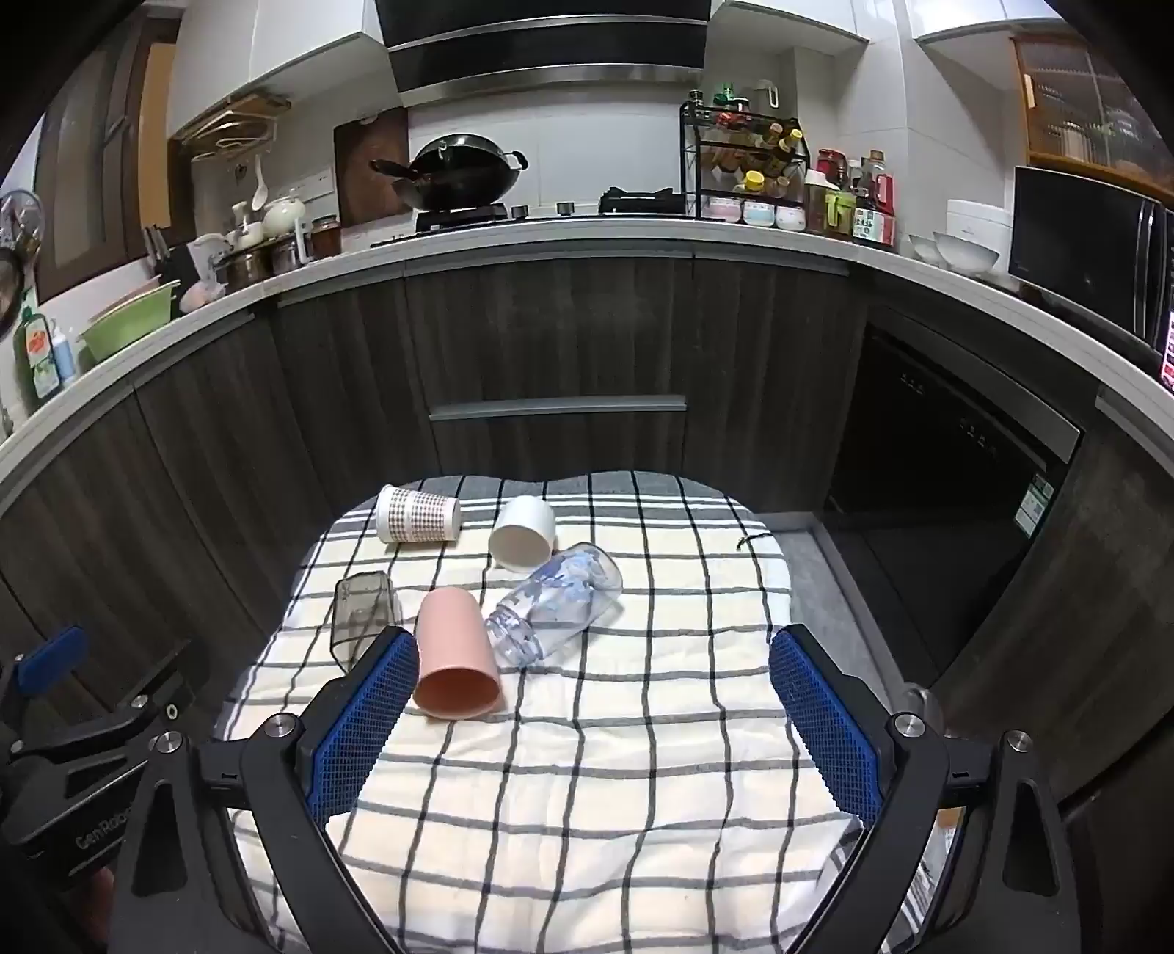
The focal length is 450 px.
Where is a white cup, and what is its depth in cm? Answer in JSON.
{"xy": [523, 531], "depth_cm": 46.0}
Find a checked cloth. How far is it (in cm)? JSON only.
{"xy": [642, 796], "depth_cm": 28.9}
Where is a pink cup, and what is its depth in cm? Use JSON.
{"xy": [458, 684], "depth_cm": 36.2}
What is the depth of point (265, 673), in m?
0.362
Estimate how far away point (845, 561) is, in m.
1.002
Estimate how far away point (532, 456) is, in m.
1.065
